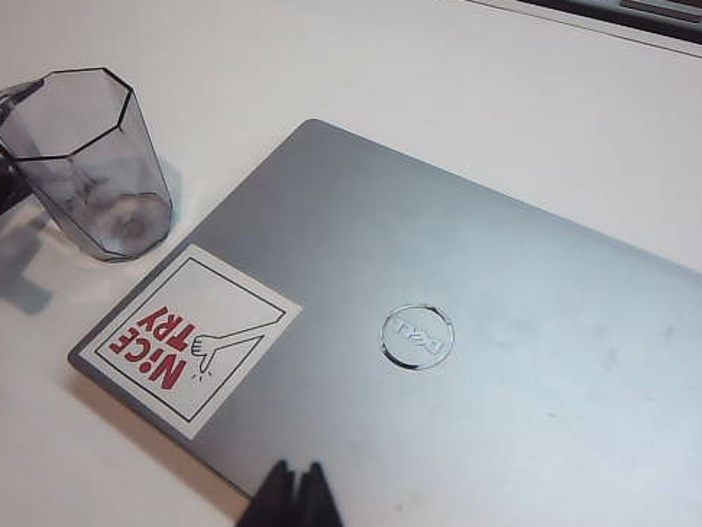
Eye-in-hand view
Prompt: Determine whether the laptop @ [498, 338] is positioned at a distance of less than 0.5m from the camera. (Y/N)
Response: Y.

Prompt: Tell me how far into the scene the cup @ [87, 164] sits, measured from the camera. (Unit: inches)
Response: 14.2in.

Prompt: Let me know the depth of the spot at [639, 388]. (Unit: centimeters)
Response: 32.6cm.

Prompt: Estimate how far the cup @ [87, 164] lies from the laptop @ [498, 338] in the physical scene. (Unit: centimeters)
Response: 24.2cm.

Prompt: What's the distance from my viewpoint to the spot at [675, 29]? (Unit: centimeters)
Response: 51.6cm.

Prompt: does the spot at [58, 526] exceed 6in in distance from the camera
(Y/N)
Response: Y.

